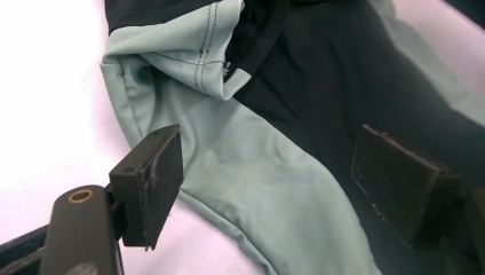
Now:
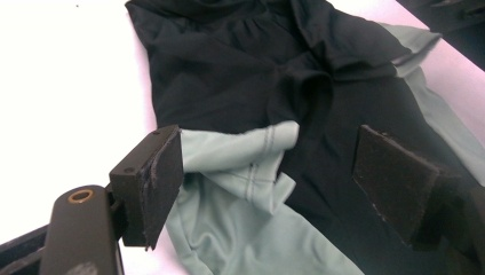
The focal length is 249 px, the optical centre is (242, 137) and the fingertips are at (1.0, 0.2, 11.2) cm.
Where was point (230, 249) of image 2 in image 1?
[189, 150]
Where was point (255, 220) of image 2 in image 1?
[215, 123]
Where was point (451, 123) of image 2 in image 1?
[422, 49]
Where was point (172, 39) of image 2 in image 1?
out of view
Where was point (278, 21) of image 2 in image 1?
out of view
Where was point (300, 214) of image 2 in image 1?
[260, 116]
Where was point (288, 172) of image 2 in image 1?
[244, 67]
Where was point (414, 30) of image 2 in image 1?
out of view
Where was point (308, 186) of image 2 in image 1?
[267, 88]
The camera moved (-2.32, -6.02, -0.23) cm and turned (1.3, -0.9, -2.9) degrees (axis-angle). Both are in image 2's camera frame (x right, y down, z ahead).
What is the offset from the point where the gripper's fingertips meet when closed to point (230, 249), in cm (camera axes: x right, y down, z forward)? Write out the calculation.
Same point in image 1: (189, 150)
Lens distortion: small
With the camera's turn undone = (189, 150) rotated by (-1.3, 0.9, 2.9) degrees = (192, 153)
Disparity in y = 153 - 249 = -96 px
Pixels from centre = 153 - 137 = 16 px
Depth = (focal length * move down - pixels from centre * move ahead) / disparity = (249 * (-6.02) - 16 * (-0.23)) / (-96) = (-1498.98 - (-3.68)) / (-96) = -1495.3 / (-96) = 15.6 cm
Right of the camera = (x - centre x) * depth / focal length = (230 - 242) * 15.6 / 249 = -0.8 cm
Down from the camera = (y - centre y) * depth / focal length = (249 - 137) * 15.6 / 249 = 7.0 cm
From the fingertips = (right, down, depth) - fingertips = (-0.8, 7.0, 15.6) - (1.0, 0.2, 11.2) = (-1.8, 6.8, 4.4) cm
Is that point where the fingertips would close? no
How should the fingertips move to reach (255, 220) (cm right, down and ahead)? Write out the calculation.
Same point in image 1: (215, 123)
Lens distortion: small
With the camera's turn undone = (215, 123) rotated by (-1.3, 0.9, 2.9) degrees = (220, 127)
Disparity in y = 127 - 220 = -93 px
Pixels from centre = 127 - 137 = -10 px
Depth = (focal length * move down - pixels from centre * move ahead) / disparity = (249 * (-6.02) - (-10) * (-0.23)) / (-93) = (-1498.98 - 2.3) / (-93) = -1501.28 / (-93) = 16.1 cm
Right of the camera = (x - centre x) * depth / focal length = (255 - 242) * 16.1 / 249 = 0.8 cm
Down from the camera = (y - centre y) * depth / focal length = (220 - 137) * 16.1 / 249 = 5.4 cm
From the fingertips = (right, down, depth) - fingertips = (0.8, 5.4, 16.1) - (1.0, 0.2, 11.2) = (-0.2, 5.2, 4.9) cm
Is that point where the fingertips would close? no
